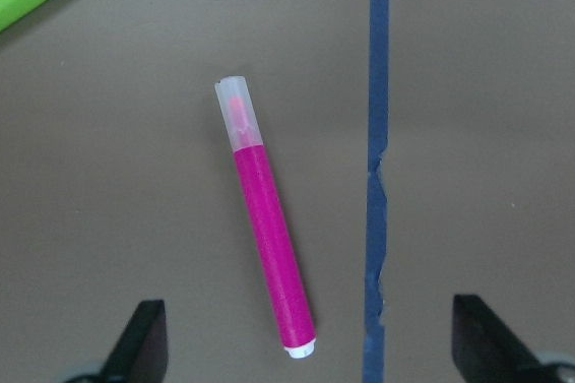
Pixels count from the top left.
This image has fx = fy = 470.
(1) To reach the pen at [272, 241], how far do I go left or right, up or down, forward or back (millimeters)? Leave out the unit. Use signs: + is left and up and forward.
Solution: [11, 4, 59]
